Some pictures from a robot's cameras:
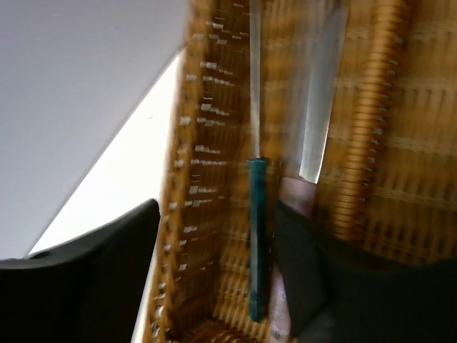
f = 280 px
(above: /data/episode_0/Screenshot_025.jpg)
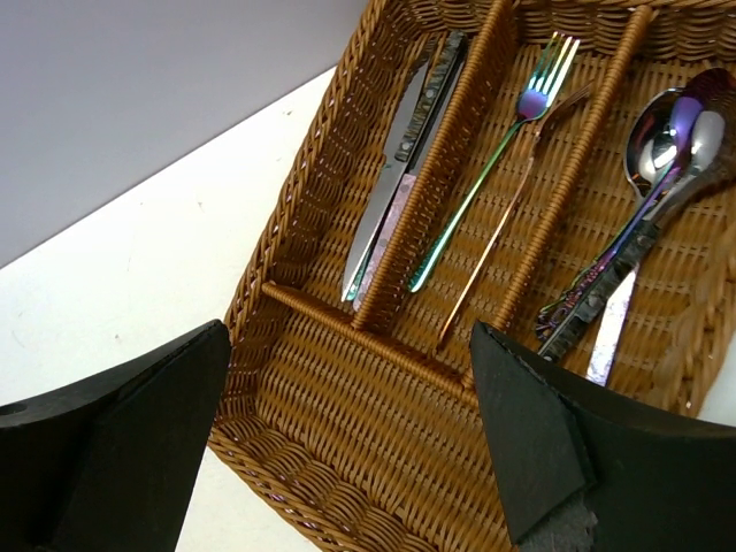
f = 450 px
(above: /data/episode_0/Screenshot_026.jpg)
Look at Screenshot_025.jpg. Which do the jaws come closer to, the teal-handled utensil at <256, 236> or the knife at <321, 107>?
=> That's the teal-handled utensil.
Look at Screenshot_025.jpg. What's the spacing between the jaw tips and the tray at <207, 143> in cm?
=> Close to 4.9 centimeters.
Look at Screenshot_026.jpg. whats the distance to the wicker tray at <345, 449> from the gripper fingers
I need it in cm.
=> About 22.9 centimeters from the wicker tray at <345, 449>.
